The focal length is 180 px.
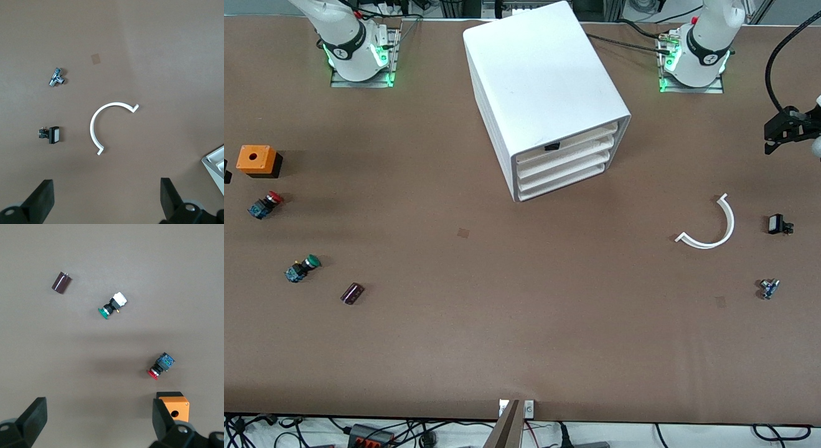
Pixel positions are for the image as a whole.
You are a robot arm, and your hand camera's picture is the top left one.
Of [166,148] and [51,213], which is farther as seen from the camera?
[51,213]

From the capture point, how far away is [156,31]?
1.772 feet

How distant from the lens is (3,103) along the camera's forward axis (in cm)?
59.1

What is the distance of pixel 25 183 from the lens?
24.09 inches

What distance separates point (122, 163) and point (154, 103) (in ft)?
0.712

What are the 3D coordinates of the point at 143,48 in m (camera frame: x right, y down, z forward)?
(0.096, -0.194, 0.547)

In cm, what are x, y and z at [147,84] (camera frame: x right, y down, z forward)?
(11.1, -8.4, 55.7)

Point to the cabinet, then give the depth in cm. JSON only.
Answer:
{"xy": [213, 164], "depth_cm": 53.0}

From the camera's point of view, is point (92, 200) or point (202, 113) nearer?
point (202, 113)

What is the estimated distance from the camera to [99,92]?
0.568 meters

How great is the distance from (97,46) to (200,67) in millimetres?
319

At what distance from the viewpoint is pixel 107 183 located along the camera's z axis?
1.952ft

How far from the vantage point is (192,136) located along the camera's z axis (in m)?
0.563

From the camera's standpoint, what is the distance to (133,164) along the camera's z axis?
584 millimetres

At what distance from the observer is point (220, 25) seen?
52.7cm

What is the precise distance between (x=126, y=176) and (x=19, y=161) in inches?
14.11

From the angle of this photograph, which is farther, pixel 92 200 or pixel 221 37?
pixel 92 200

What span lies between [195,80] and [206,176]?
0.311 metres
